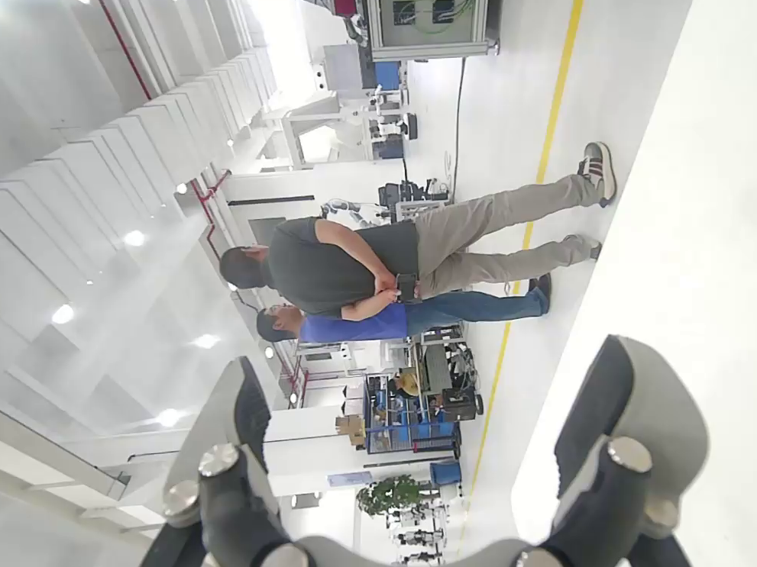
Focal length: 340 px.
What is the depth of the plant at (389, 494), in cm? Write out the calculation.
Physical span: about 114.7 cm
Opposite edges: (358, 504), (421, 485)
Apparent span = sqrt((421 - 358)^2 + (504 - 485)^2) = 66 px
Depth = focal length * physical span / apparent span = 340 * 114.7 / 66 = 590.9 cm
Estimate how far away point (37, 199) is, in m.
2.16
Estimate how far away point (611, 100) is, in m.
1.34
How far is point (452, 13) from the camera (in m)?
2.39
